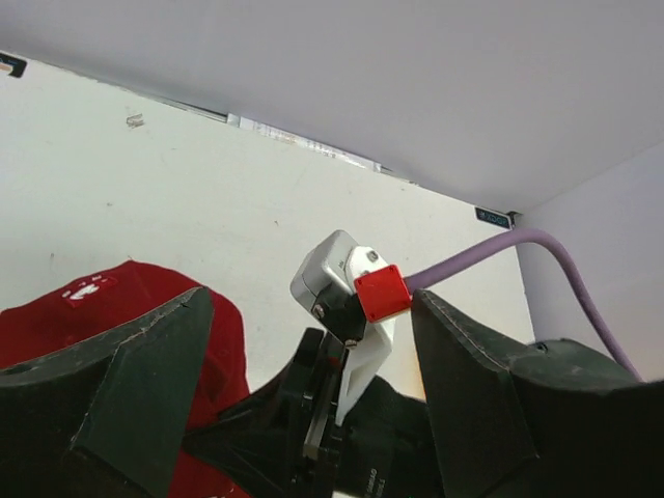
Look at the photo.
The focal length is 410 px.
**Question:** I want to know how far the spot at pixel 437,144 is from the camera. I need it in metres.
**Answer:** 0.797 metres.

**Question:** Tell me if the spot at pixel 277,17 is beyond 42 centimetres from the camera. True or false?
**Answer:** true

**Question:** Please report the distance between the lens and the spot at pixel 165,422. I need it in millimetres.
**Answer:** 109 millimetres.

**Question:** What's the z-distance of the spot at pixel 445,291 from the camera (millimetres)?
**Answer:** Somewhere near 793 millimetres.

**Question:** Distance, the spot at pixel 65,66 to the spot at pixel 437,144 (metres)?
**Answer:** Roughly 0.653 metres.

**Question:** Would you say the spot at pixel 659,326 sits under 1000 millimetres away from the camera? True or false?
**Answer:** true

